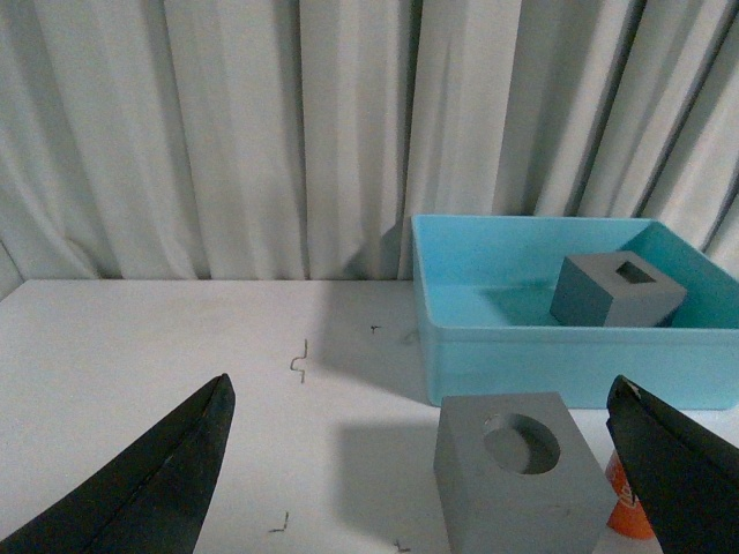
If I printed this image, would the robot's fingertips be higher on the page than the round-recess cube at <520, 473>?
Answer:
Yes
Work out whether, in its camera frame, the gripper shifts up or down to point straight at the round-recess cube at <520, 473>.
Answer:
Down
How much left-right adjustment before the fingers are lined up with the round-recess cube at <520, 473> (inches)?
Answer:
Right: 4 inches
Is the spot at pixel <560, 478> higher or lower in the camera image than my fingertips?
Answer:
Lower
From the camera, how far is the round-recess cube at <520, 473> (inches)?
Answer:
12 inches
